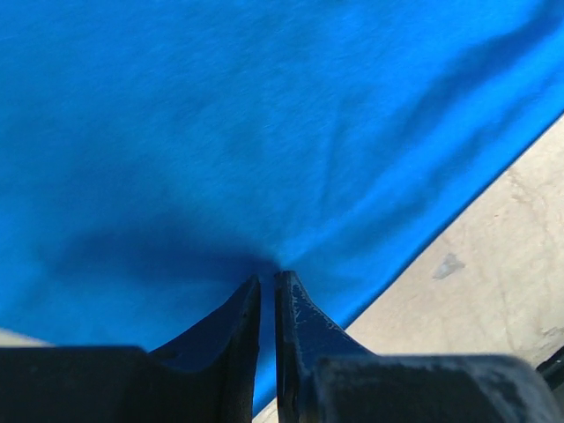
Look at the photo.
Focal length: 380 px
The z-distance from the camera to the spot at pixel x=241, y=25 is 4.1 in.
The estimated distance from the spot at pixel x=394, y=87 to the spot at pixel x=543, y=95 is 2.7 in.
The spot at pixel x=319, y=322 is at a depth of 3.7 in.
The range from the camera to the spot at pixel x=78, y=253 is 4.9 in.
